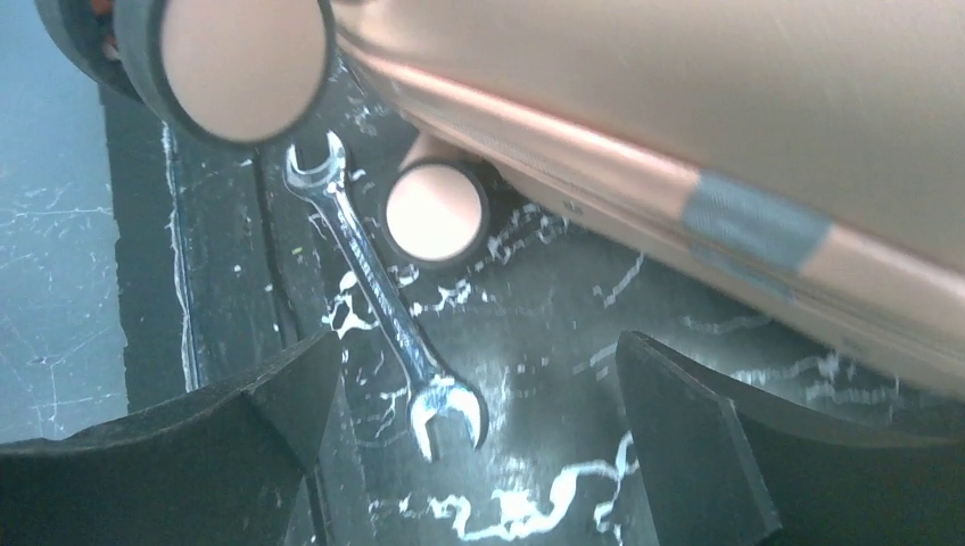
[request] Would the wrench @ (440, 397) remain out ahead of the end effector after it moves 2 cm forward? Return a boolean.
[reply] true
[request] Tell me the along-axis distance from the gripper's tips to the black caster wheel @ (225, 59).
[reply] 36 mm
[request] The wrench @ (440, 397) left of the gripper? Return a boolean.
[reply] true
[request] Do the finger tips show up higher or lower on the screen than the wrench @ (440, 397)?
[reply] higher
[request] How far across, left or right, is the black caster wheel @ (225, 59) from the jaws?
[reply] left: 60 mm
